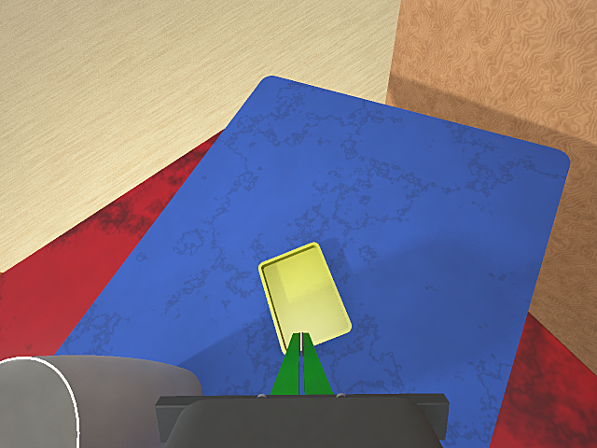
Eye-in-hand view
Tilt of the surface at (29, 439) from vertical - 6 deg
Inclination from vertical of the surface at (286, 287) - 90 deg
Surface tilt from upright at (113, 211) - 90 deg
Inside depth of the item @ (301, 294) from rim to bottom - 0.3 inches
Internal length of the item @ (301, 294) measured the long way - 3.3 inches
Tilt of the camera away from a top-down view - 25 deg
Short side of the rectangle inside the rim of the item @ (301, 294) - 2.3 inches
